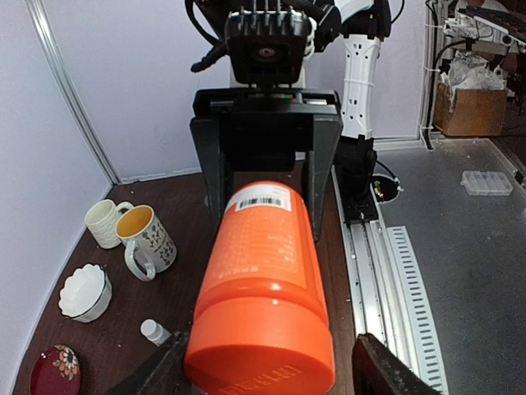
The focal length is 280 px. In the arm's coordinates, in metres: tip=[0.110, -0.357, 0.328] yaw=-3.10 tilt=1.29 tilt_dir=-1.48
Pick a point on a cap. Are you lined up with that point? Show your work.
Cap: at (259, 346)
Where the gripper would land, going straight down: (273, 349)
Error right in the picture ≈ 0.002 m
Error up in the picture ≈ -0.009 m
Picture right, in the arm's axes = (cos(yaw), sin(yaw)) = (cos(-3.10), sin(-3.10)) = (-0.999, -0.042)
Picture up, in the arm's axes = (-sin(yaw), cos(yaw)) = (0.042, -0.999)
Move = error right × picture right + error up × picture up = 0.002 × (-0.999, -0.042) + (-0.009) × (0.042, -0.999) = (-0.002, 0.009) m
Goal = tip + move = (0.110, -0.357) + (-0.002, 0.009) = (0.108, -0.348) m
Length of the move = √((-0.002)² + 0.009²) = 0.009 m
Lined up (within 0.02 m)? 0.009 < 0.02, so yes
